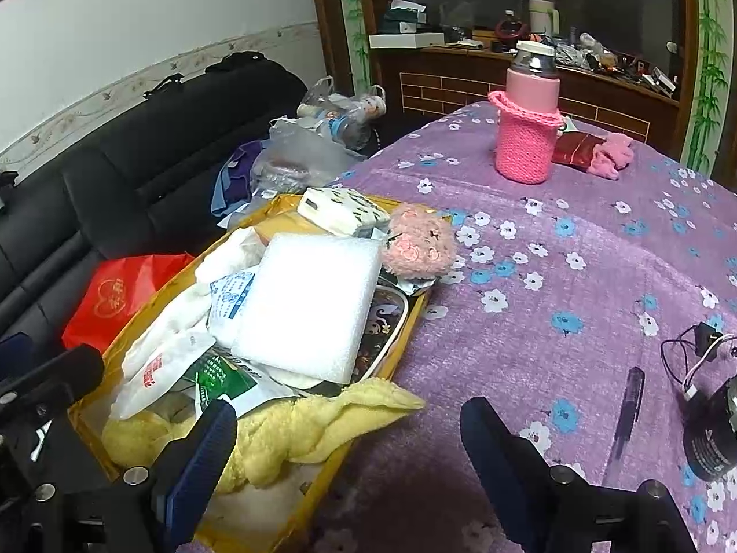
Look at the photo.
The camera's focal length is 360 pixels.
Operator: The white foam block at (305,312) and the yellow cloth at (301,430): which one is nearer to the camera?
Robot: yellow cloth
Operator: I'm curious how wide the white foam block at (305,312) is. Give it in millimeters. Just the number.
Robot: 88
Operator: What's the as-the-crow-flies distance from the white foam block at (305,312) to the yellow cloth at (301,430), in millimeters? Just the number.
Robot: 84
